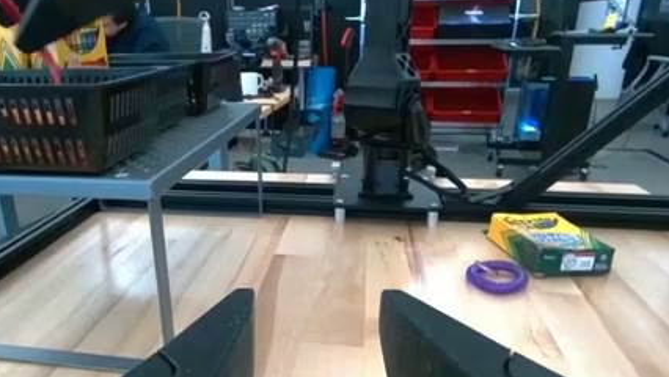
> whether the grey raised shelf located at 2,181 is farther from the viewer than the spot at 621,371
no
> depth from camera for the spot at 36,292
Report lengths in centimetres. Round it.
Somewhere near 42 centimetres.
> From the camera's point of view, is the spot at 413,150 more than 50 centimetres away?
yes
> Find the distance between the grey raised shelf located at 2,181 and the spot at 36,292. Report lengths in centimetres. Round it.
The distance is about 18 centimetres.
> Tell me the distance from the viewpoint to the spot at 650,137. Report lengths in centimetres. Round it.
Around 407 centimetres.
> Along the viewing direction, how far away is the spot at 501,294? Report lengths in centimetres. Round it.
The spot at 501,294 sits about 45 centimetres away.
